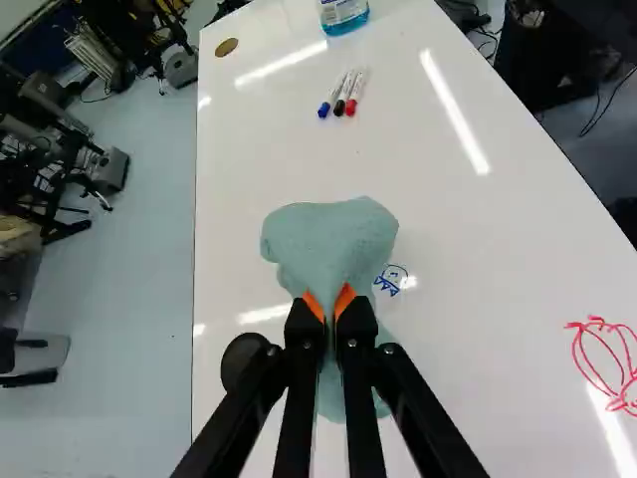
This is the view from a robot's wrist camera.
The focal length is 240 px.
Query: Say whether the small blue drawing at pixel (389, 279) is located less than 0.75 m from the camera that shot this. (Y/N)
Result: Y
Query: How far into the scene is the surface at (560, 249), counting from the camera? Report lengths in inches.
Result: Approximately 11.1 in.
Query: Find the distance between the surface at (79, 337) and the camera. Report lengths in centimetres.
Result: That's 151.1 cm.
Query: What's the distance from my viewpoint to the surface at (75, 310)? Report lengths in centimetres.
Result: The depth is 160.7 cm.
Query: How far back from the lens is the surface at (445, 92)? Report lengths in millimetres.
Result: Close to 410 mm.
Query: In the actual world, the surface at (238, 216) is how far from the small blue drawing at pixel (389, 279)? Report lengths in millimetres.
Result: Roughly 297 mm in a straight line.
